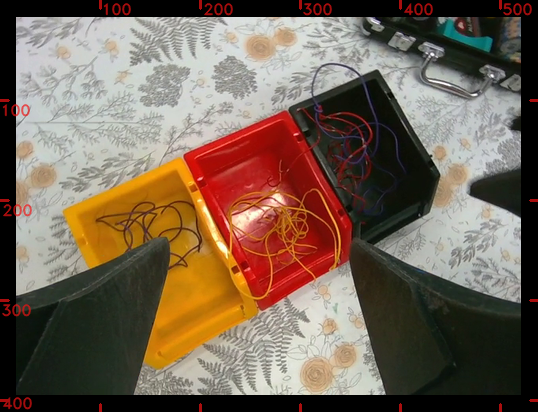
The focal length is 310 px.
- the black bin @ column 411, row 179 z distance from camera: 37cm
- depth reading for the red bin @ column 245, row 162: 38cm
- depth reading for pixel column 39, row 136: 36cm
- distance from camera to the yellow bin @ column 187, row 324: 33cm
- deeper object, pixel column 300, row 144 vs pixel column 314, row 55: pixel column 314, row 55
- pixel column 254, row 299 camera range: 31cm
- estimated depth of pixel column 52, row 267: 34cm
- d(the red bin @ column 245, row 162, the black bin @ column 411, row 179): 20cm
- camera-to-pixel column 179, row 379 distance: 34cm
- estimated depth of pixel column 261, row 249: 37cm
